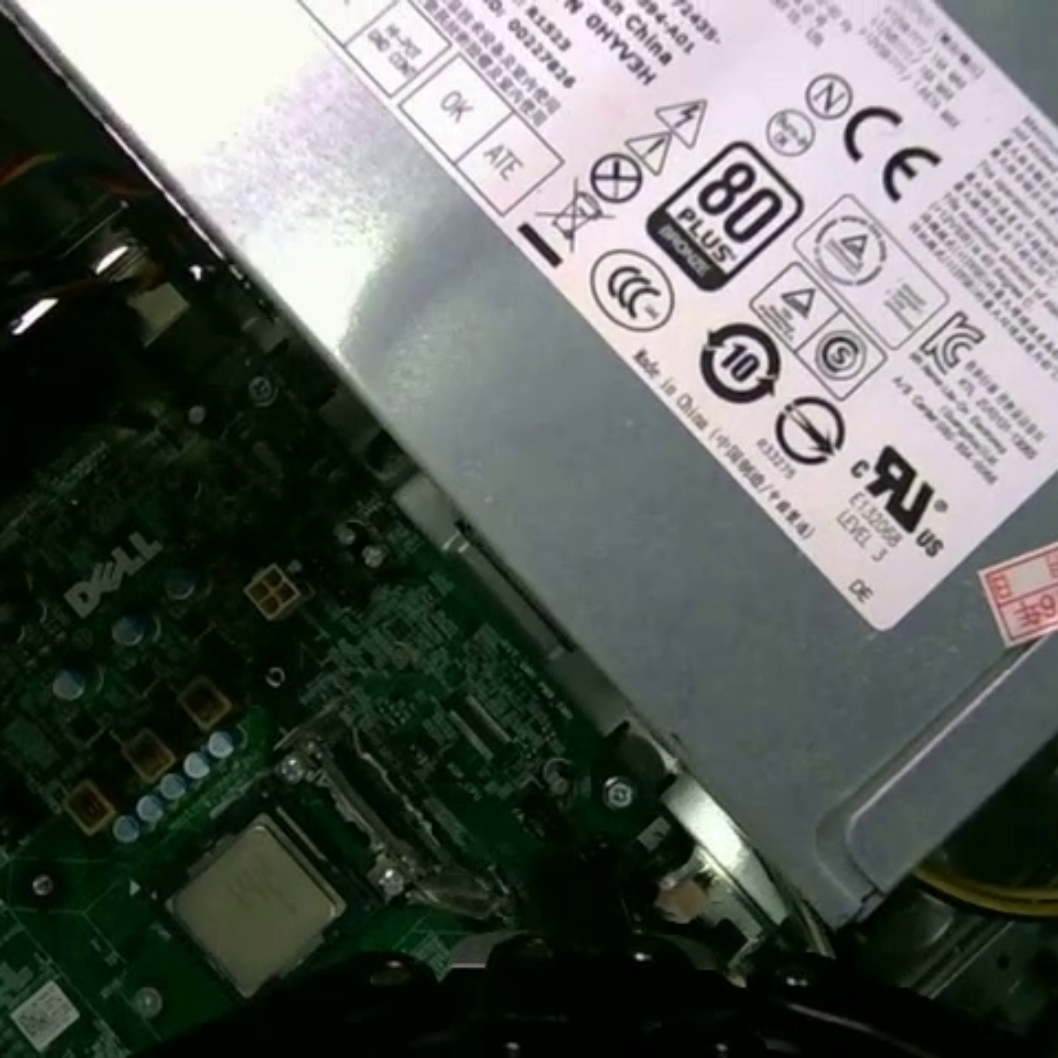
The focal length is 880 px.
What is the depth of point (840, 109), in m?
0.076
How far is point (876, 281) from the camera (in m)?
0.075
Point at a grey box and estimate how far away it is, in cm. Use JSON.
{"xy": [741, 444], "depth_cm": 7.4}
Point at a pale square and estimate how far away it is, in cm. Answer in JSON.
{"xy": [258, 902], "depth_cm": 20.5}
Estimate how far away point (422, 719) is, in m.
0.213
